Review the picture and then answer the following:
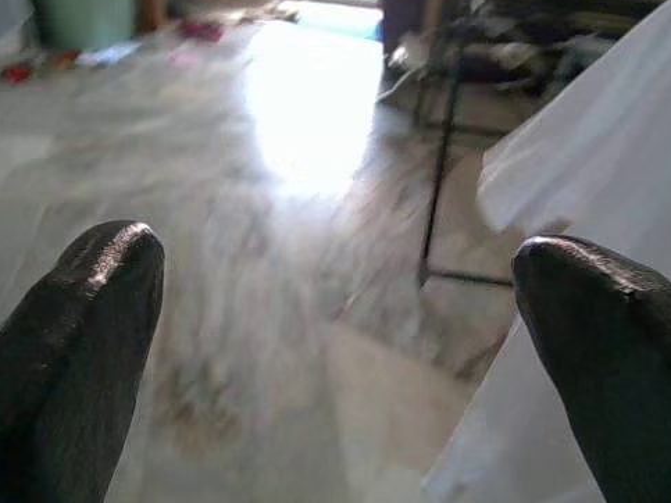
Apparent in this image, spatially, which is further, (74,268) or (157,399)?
(157,399)

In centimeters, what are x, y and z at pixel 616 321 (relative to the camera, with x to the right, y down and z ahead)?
(3.7, 0.9, 7.6)

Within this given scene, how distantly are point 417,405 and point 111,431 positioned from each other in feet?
3.113

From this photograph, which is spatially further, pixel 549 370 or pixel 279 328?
pixel 279 328

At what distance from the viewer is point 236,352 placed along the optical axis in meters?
1.023

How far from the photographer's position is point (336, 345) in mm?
1066

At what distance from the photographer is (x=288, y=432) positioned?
912mm

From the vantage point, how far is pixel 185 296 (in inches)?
43.93

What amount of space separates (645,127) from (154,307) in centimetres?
39.5

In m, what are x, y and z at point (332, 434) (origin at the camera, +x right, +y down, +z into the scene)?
(-0.006, 0.294, 0.920)

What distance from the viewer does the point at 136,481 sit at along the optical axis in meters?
0.829

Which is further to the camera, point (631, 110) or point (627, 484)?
point (631, 110)

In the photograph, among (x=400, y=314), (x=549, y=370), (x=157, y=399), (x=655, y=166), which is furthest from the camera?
(x=400, y=314)

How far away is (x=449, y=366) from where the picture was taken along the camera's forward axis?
3.478ft

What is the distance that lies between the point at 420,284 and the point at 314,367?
337mm

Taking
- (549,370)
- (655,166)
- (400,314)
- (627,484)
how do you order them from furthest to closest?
(400,314) > (655,166) > (549,370) > (627,484)

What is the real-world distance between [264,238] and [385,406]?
50.0 cm

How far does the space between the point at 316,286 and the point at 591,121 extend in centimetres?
81.8

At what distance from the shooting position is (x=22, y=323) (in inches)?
2.58

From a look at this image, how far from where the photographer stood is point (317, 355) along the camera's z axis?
104.1 cm

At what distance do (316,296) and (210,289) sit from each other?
216 millimetres

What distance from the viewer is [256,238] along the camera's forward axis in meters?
1.289

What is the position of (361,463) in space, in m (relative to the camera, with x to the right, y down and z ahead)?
(0.040, 0.329, 0.891)
